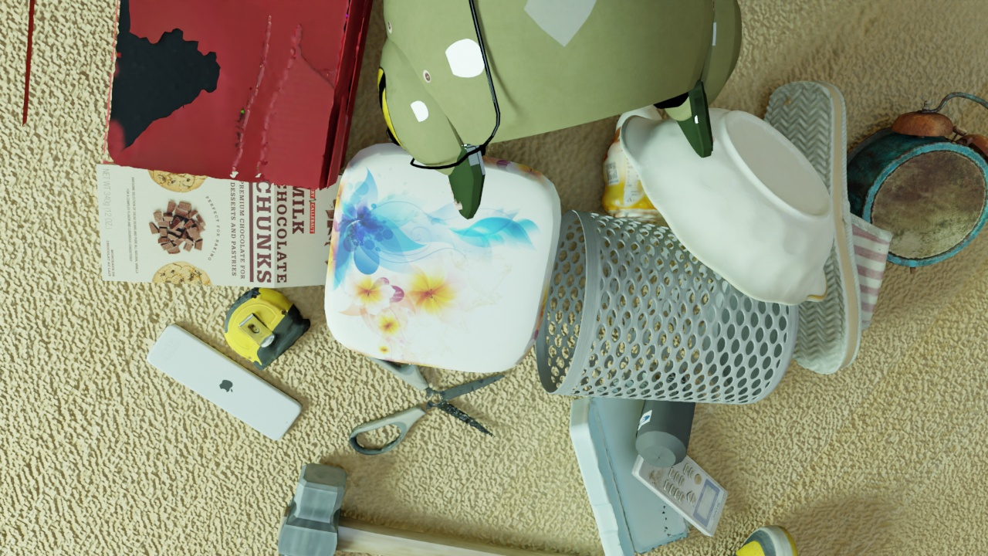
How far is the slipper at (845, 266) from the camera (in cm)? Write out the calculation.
Opposite edges: (816, 81), (851, 364)
Real size across the view ≈ 25.6 cm
Size in the image = √((851 - 816)² + (364 - 81)²) = 285 px
Focal length ≈ 710 px
Depth = focal length × real size / size in the image = 710 × 25.6 / 285 = 63.8 cm
